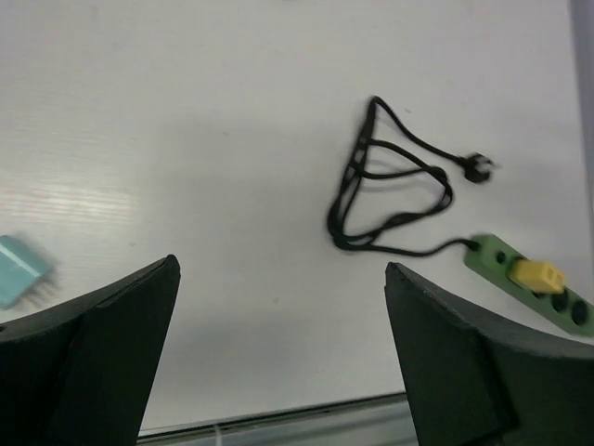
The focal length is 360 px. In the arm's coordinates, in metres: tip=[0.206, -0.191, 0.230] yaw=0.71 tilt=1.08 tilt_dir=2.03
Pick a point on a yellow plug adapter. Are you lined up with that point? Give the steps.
Yellow plug adapter: at (536, 276)
Where the gripper would land if it went straight down: (195, 272)
Offset right in the picture ~ 0.384 m
Offset up in the picture ~ 0.001 m
Picture right, in the arm's axes = (cos(yaw), sin(yaw)) = (cos(0.71), sin(0.71)) = (0.758, 0.652)
Picture up, in the arm's axes = (-sin(yaw), cos(yaw)) = (-0.652, 0.758)
Move = offset right * picture right + offset up * picture up = 0.384 * (0.758, 0.652) + 0.001 * (-0.652, 0.758) = (0.290, 0.251) m
Target = tip + move = (0.206, -0.191) + (0.290, 0.251) = (0.496, 0.060) m
Distance to move = sqrt(0.290**2 + 0.251**2) = 0.384 m
Lined up (within 0.02 m)? 0.384 >= 0.02, so no
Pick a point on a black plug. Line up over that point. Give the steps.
Black plug: at (477, 166)
Where the gripper would land if it went straight down: (195, 272)
Offset right in the picture ~ 0.356 m
Offset up in the picture ~ 0.145 m
Picture right, in the arm's axes = (cos(yaw), sin(yaw)) = (cos(0.71), sin(0.71)) = (0.758, 0.652)
Picture up, in the arm's axes = (-sin(yaw), cos(yaw)) = (-0.652, 0.758)
Move = offset right * picture right + offset up * picture up = 0.356 * (0.758, 0.652) + 0.145 * (-0.652, 0.758) = (0.175, 0.342) m
Target = tip + move = (0.206, -0.191) + (0.175, 0.342) = (0.381, 0.151) m
Distance to move = sqrt(0.175**2 + 0.342**2) = 0.384 m
Lined up to begin with (within 0.02 m)? 0.384 >= 0.02, so no
